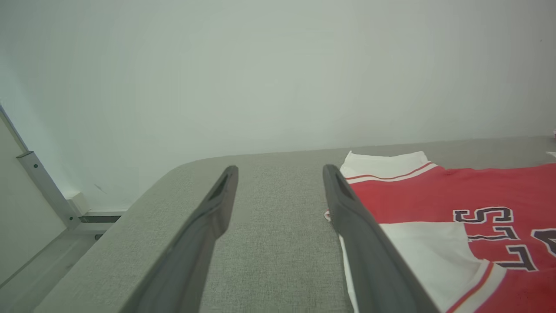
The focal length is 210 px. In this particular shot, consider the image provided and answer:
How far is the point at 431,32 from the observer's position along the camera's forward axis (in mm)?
512

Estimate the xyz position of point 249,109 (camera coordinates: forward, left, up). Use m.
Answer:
(0.625, 0.089, 0.168)

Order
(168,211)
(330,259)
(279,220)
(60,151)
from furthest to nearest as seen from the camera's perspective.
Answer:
(60,151)
(168,211)
(279,220)
(330,259)

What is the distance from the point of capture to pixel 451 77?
21.93 inches

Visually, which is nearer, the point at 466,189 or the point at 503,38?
the point at 466,189

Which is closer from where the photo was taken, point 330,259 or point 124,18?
point 330,259

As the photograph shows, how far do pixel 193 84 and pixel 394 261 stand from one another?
663 mm

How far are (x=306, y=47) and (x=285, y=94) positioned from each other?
0.13 metres

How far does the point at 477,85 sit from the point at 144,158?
1041mm

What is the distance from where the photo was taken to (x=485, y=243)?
0.22m

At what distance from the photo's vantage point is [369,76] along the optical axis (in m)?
0.57

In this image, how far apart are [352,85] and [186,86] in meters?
0.47

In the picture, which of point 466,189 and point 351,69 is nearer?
point 466,189

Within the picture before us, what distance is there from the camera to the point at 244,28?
20.96 inches

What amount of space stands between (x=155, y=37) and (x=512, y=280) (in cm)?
79.7

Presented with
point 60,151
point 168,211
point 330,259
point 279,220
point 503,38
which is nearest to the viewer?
point 330,259

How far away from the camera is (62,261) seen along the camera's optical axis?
74.8 centimetres

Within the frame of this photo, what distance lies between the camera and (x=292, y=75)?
1.894 feet

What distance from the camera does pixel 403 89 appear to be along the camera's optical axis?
58.0cm

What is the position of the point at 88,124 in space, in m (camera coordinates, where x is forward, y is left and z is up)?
(0.681, 0.639, 0.139)

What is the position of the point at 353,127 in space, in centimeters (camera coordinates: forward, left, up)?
(63.6, -22.2, 11.6)

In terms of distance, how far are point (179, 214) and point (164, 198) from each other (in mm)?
84

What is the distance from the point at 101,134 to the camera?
69.4 centimetres
